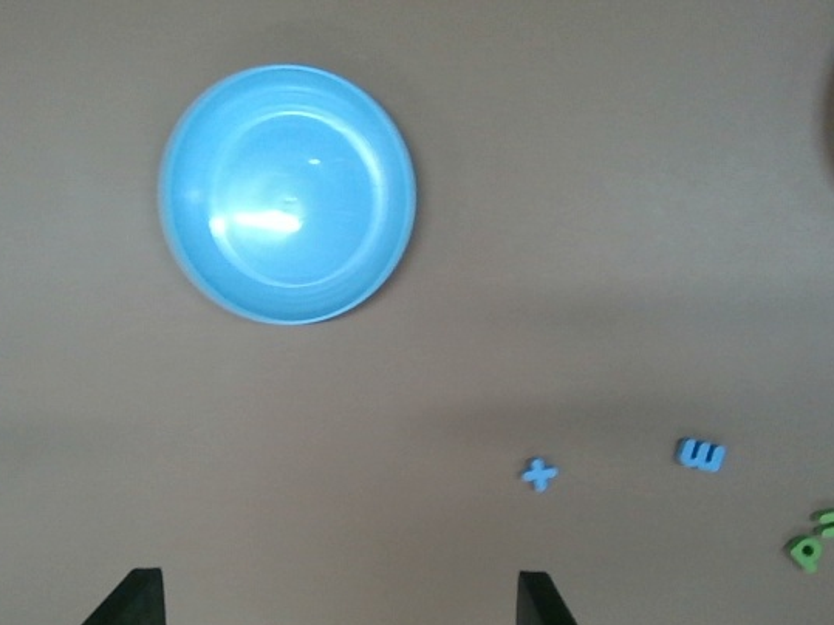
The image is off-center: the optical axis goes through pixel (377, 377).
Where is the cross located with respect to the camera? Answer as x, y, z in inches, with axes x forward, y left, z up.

(21.0, -5.7, -3.4)

